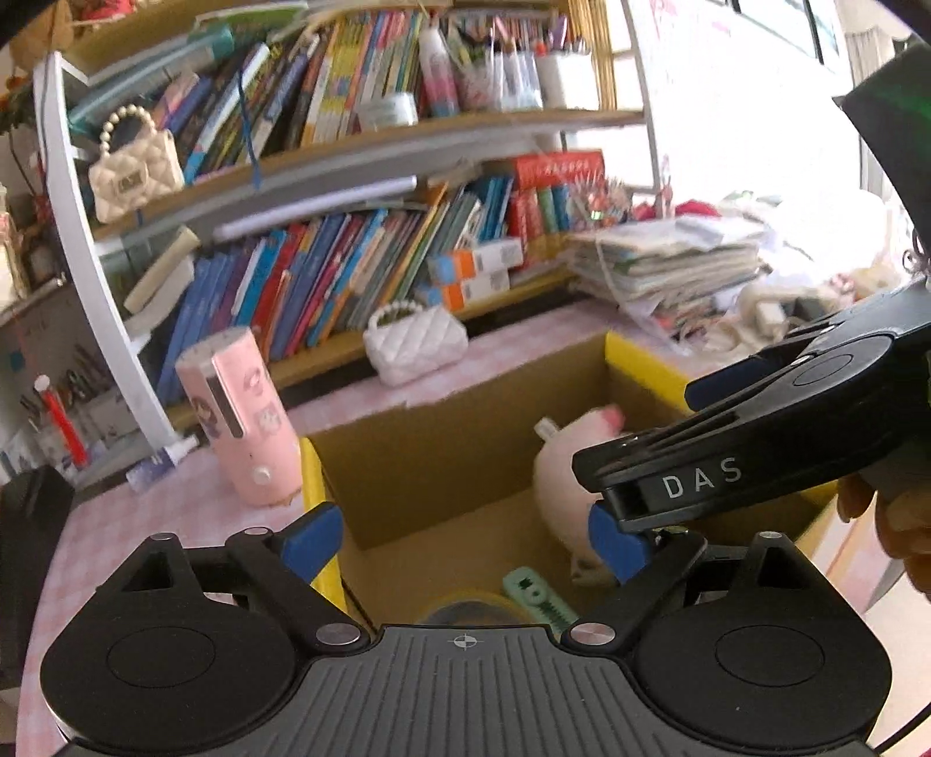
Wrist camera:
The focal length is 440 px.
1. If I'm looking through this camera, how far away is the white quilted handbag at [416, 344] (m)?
0.550 m
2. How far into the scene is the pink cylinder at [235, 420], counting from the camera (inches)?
13.5 in
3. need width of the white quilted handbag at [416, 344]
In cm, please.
13.0 cm
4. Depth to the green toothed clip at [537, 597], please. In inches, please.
9.9 in
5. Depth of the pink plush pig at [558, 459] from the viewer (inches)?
10.1 in
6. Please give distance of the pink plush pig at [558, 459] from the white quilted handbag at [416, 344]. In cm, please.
33.5 cm
